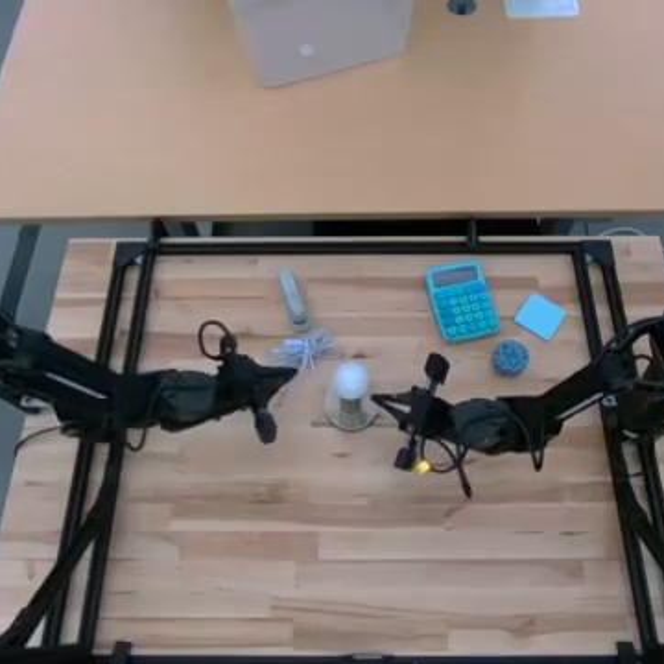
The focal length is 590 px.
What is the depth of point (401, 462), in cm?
87.6
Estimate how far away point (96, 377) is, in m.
0.790
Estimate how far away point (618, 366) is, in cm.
70.3
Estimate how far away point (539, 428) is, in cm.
82.0
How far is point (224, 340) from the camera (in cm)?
93.1
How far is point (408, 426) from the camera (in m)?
0.909
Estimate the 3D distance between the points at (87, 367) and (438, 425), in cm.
49.1
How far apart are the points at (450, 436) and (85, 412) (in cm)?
54.9
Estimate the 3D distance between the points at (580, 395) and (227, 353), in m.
0.487
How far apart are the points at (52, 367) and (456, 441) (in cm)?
56.2
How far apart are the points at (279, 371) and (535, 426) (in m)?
0.398
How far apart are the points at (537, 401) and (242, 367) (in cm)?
42.2
